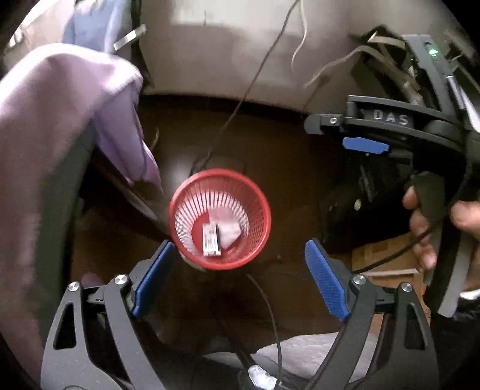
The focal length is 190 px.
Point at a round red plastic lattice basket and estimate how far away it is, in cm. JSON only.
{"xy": [210, 188], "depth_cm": 44.2}
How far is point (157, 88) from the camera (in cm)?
84.3
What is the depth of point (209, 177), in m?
0.41
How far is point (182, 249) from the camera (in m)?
0.33
